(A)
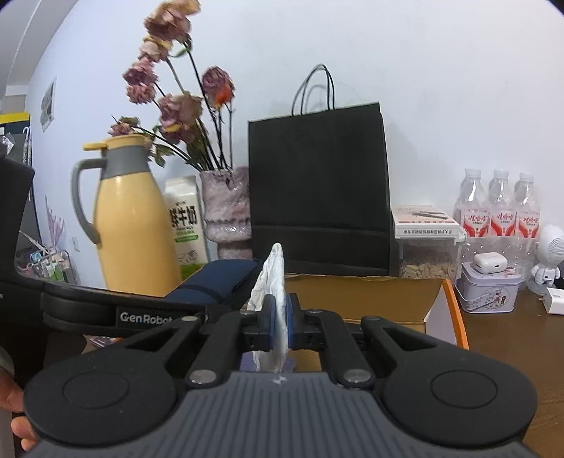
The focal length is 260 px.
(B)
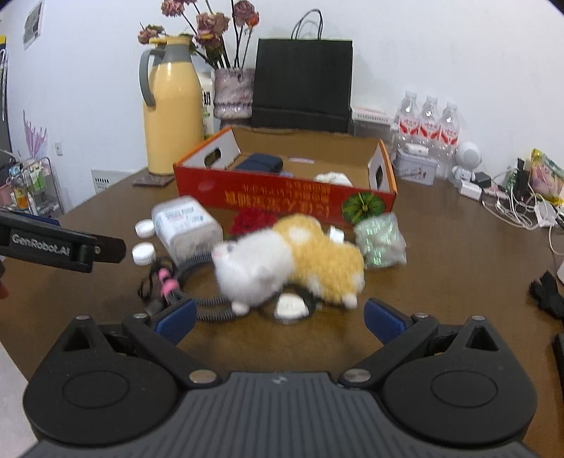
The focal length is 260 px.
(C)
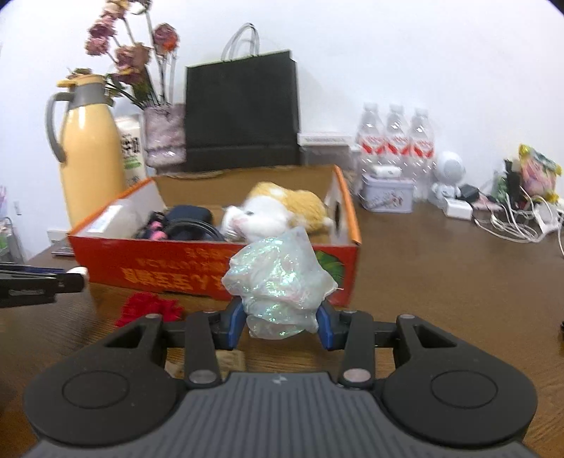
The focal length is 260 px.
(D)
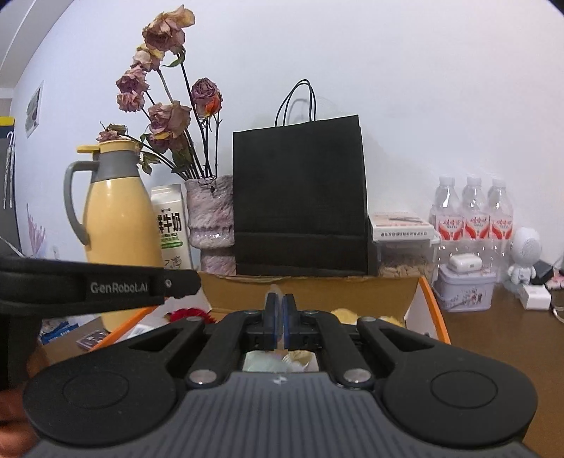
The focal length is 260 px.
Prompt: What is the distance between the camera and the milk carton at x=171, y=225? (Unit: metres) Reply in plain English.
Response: Around 0.521 meters.

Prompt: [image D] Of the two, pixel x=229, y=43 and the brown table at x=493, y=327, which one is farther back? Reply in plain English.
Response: It would be pixel x=229, y=43.

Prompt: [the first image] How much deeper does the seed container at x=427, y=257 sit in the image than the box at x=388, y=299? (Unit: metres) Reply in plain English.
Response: About 0.072 meters.

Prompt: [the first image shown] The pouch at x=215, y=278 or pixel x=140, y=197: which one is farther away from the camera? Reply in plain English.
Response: Pixel x=140, y=197 is the more distant one.

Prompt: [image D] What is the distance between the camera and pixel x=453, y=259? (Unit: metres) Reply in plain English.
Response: Approximately 0.383 meters.

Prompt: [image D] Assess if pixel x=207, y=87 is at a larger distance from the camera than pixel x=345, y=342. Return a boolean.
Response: True

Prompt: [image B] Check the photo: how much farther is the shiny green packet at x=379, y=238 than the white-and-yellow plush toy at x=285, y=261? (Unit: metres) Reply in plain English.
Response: My estimate is 0.042 meters.

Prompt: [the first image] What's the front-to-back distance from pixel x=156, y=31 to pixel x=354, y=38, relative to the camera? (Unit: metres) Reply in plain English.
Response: 0.142 meters behind.

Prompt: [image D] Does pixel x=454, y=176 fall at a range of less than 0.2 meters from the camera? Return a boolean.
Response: False

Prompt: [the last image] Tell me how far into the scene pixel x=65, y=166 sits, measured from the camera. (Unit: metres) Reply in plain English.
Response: 0.925 meters, roughly.

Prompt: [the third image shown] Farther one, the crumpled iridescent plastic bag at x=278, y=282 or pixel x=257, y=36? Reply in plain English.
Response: Pixel x=257, y=36 is further away.

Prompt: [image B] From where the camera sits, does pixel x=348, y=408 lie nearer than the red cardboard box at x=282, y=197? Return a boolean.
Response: True

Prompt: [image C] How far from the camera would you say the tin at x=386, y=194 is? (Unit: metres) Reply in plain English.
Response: Depth: 0.487 meters.

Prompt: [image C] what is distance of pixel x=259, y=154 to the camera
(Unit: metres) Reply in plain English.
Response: It's roughly 0.526 meters from the lens.

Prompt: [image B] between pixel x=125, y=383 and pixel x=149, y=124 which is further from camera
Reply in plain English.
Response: Farther: pixel x=149, y=124

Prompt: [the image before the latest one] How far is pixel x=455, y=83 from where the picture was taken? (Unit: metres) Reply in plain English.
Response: 0.465 meters or so.

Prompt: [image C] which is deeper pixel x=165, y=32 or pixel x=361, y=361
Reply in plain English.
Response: Pixel x=165, y=32 is deeper.

